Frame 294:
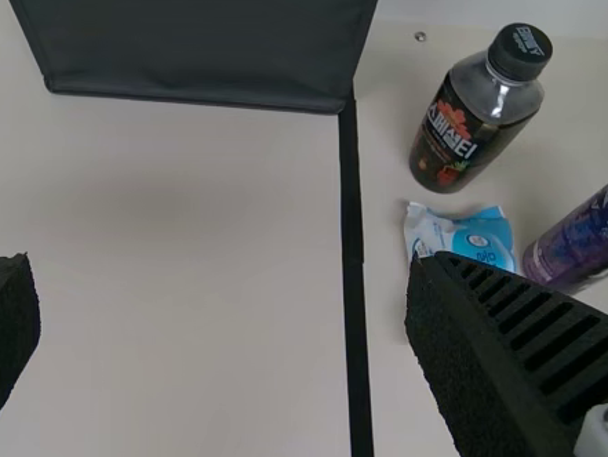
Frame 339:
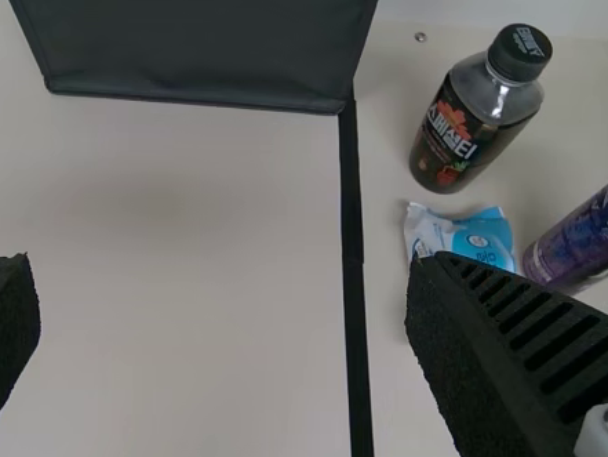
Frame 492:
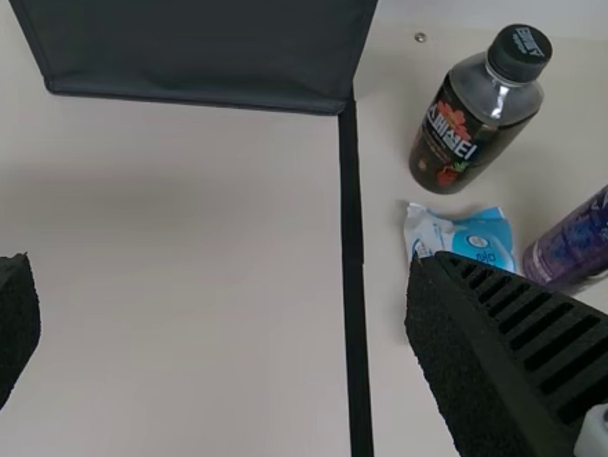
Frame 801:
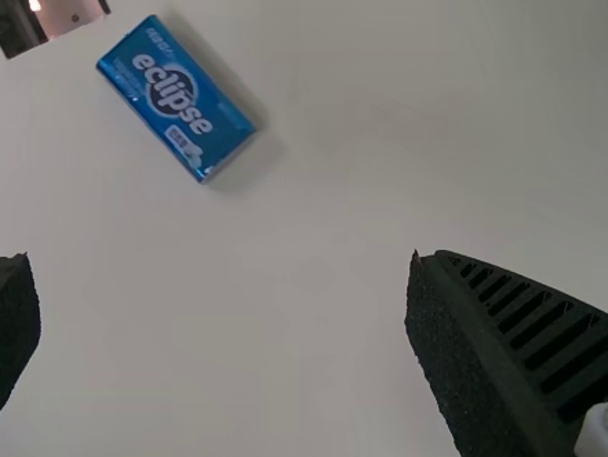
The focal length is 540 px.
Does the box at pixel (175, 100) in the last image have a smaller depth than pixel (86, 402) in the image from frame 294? yes
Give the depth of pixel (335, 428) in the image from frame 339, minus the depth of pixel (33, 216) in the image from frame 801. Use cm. 15.1
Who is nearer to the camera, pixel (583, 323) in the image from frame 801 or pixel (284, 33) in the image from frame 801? pixel (583, 323) in the image from frame 801
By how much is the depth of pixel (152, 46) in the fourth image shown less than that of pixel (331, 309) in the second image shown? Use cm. 20.4
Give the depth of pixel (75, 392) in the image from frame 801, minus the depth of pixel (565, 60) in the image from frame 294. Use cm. -35.0
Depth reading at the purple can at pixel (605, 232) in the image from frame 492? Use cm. 40.7
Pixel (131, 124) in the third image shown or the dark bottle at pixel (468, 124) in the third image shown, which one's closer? dark bottle at pixel (468, 124) in the third image shown
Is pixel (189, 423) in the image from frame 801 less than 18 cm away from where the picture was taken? no
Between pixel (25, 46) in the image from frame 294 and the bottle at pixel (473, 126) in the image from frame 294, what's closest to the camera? bottle at pixel (473, 126) in the image from frame 294
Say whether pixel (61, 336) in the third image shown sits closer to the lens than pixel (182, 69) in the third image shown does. yes
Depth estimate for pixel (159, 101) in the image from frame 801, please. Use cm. 25.1
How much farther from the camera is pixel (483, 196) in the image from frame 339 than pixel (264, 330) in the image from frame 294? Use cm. 9.0
